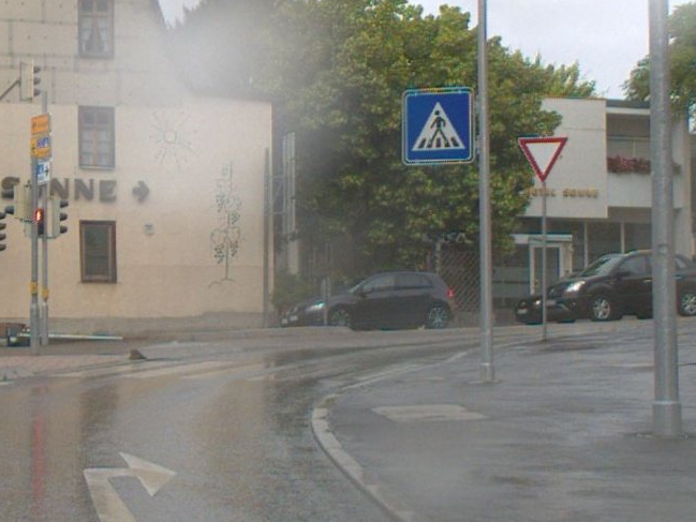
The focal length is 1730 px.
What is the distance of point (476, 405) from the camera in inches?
648

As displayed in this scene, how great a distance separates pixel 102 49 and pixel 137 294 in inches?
351

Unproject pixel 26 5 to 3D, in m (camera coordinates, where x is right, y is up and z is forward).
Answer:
(-8.86, 6.72, 47.06)

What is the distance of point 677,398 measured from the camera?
56.8 feet

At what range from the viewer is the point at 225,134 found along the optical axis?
49388 millimetres

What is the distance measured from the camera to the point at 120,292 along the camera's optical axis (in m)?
47.8

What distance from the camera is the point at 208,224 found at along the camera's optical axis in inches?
1932

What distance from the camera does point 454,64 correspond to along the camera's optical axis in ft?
171

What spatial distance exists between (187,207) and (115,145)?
8.76 feet

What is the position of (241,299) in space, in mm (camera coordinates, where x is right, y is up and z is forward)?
(-3044, -1049, 49347)

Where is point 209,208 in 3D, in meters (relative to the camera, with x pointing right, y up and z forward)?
(-3.93, 1.43, 49.08)

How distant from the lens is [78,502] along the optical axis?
20.9m

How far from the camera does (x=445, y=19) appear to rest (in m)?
53.9

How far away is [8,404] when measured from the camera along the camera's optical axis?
21.1 metres

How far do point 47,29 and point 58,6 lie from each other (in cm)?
70
